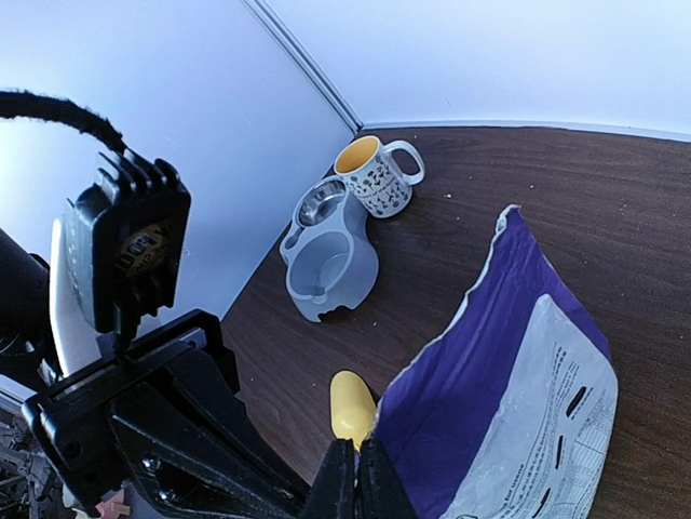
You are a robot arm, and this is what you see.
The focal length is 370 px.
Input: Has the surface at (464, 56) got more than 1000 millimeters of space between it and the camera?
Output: No.
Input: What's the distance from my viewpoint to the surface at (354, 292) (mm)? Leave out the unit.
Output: 546
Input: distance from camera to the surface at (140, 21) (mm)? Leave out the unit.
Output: 542
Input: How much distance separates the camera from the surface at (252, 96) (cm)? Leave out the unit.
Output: 74
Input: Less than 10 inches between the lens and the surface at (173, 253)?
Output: Yes.
